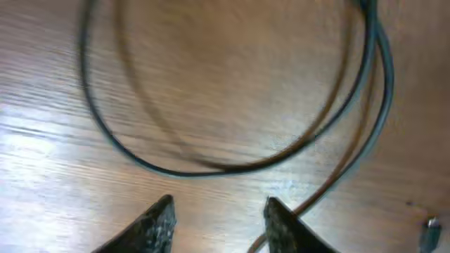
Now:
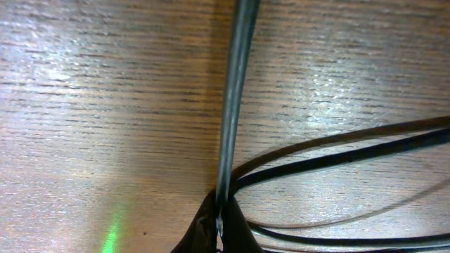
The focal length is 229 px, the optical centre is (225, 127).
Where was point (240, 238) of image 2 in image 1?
on the gripper
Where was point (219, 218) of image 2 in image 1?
on the gripper
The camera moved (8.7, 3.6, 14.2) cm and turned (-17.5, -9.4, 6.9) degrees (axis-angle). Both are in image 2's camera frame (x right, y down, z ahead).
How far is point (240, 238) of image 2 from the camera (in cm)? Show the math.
In image 1: it moves with the camera, so can't triangulate
Depth ≈ 6.1 cm
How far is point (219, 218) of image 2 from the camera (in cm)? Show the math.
In image 1: it moves with the camera, so can't triangulate
Depth ≈ 7.3 cm
